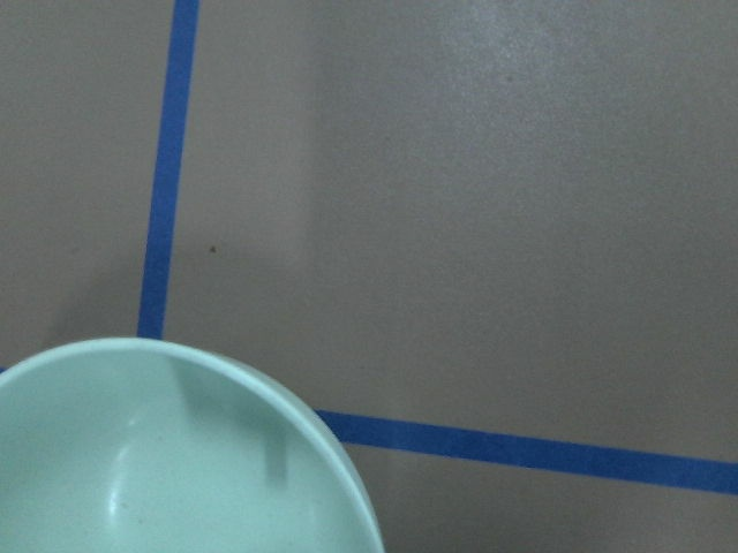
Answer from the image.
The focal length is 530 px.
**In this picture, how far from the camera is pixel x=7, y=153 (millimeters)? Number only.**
205

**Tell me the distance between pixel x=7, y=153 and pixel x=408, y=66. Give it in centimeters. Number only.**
16

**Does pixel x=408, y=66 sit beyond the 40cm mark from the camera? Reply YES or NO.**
NO

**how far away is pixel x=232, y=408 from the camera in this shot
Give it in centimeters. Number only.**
18

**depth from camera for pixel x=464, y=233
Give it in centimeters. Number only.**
18

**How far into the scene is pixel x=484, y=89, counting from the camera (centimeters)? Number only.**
18

